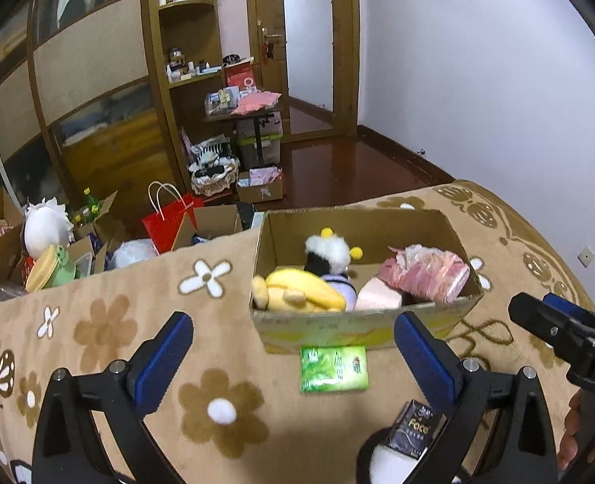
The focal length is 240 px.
Check which of the point at <162, 75> and the point at <492, 294> is farther from the camera.
A) the point at <162, 75> B) the point at <492, 294>

A)

Check which of the point at <386, 267> and the point at <229, 158> is farther from the camera.
A) the point at <229, 158> B) the point at <386, 267>

A)

Check which of the point at <266, 203> and the point at <399, 149> is farther from the camera.
A) the point at <266, 203> B) the point at <399, 149>

B)

Checking: how far is the point at <293, 228> from my camera right now?
A) 31.4 centimetres B) 14.3 centimetres

A)

Q: distance between the point at <399, 149> and the point at <386, 267>?
A) 172.4 centimetres B) 325.6 centimetres

A)

how far is it the point at <229, 158> to the point at <266, 203>
A) 32.7 centimetres B) 49.5 centimetres

A)

